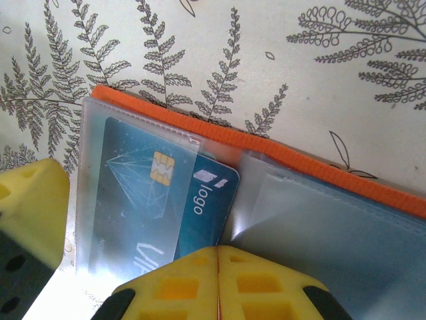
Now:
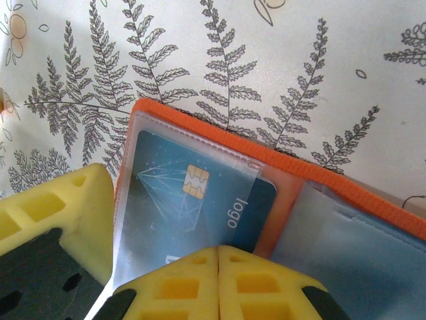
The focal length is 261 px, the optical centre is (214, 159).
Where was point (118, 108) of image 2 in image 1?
[75, 101]
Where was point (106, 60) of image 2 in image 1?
[61, 57]
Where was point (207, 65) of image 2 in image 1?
[145, 56]
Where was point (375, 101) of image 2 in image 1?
[283, 80]
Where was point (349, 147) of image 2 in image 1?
[267, 124]
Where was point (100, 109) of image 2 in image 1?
[59, 103]
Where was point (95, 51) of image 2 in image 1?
[52, 49]
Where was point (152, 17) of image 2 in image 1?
[96, 15]
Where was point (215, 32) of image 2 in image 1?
[149, 25]
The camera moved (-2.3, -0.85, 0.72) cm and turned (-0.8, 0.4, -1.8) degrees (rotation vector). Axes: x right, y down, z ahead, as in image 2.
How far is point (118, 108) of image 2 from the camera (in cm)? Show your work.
Match in image 1: (75, 101)
Lens distortion: small
With the camera's turn undone = (75, 101) rotated by (0.8, -0.4, 1.8) degrees = (74, 93)
Parallax in x = 74 - 118 = -44 px
Pixels from centre = 74 - 214 = -140 px
Depth = (focal length * move right - pixels from centre * move ahead) / parallax = (261 * (-2.3) - (-140) * 0.72) / (-44) = (-600.3 - (-100.8)) / (-44) = -499.5 / (-44) = 11.4 cm
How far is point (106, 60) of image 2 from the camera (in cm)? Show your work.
Match in image 1: (61, 57)
Lens distortion: small
With the camera's turn undone = (61, 57) rotated by (0.8, -0.4, 1.8) degrees = (61, 48)
Parallax in x = 61 - 106 = -45 px
Pixels from centre = 61 - 214 = -153 px
Depth = (focal length * move right - pixels from centre * move ahead) / parallax = (261 * (-2.3) - (-153) * 0.72) / (-45) = (-600.3 - (-110.16)) / (-45) = -490.14 / (-45) = 10.9 cm
